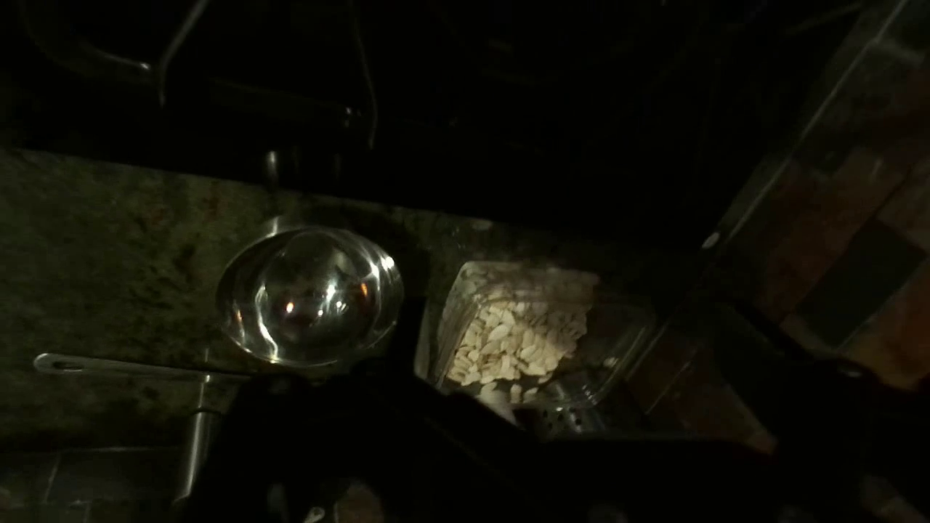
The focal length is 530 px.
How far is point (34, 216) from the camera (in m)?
0.321
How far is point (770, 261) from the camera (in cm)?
48.3
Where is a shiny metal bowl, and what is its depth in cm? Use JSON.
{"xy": [312, 298], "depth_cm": 40.4}
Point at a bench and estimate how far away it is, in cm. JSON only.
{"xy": [124, 247], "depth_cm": 35.0}
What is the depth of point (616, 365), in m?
0.598
